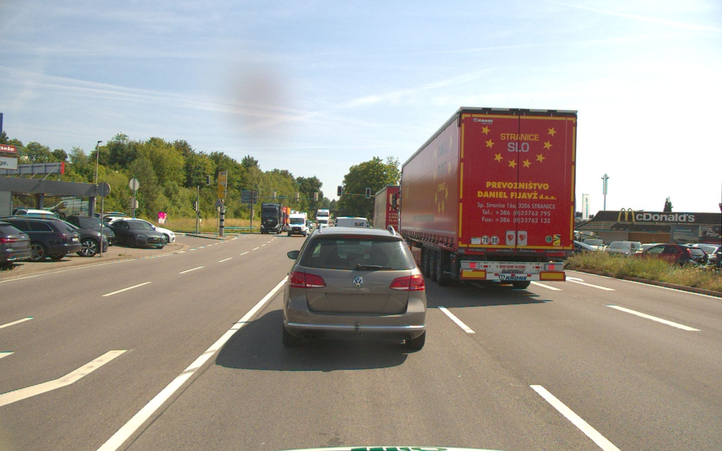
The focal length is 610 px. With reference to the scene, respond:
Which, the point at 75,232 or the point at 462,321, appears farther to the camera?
the point at 75,232

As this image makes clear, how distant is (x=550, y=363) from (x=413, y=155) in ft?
52.6

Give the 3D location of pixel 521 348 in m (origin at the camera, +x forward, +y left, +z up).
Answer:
(7.70, -1.95, -1.53)

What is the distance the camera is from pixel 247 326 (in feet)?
29.6

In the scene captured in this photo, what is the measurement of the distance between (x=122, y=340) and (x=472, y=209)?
24.8 ft

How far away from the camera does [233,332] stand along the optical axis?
844 cm

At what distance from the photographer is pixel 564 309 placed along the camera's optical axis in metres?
11.7

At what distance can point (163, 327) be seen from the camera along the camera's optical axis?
8948 mm

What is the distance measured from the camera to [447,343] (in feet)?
26.0

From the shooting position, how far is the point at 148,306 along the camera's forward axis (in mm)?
11266

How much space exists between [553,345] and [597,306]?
16.0ft

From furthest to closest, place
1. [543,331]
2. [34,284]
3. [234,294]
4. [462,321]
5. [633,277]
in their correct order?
[633,277], [34,284], [234,294], [462,321], [543,331]

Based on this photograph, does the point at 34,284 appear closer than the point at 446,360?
No

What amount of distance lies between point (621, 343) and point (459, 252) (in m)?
5.22

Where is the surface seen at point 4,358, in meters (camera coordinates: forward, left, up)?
(7.00, 4.18, -1.51)

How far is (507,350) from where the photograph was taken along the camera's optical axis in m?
7.57

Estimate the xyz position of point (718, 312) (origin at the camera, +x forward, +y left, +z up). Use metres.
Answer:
(11.47, -6.64, -1.64)

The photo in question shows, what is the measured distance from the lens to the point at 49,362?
6739mm

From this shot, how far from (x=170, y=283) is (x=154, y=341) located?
8180 mm

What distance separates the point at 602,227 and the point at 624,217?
215 cm

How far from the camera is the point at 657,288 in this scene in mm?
16027

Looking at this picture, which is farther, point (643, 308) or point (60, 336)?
point (643, 308)

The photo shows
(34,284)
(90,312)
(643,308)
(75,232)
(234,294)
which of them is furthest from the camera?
(75,232)
